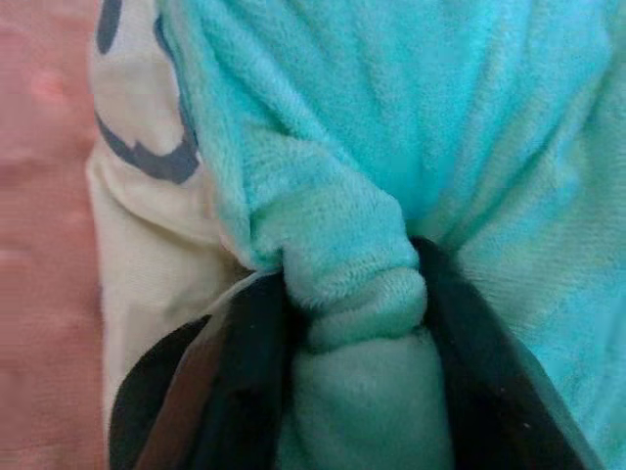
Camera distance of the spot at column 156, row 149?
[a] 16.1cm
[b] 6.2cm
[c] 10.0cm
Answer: c
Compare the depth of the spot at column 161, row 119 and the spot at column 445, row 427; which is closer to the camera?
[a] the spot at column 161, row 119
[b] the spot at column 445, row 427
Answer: b
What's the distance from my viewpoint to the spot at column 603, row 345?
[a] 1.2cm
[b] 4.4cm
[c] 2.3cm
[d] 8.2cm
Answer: d
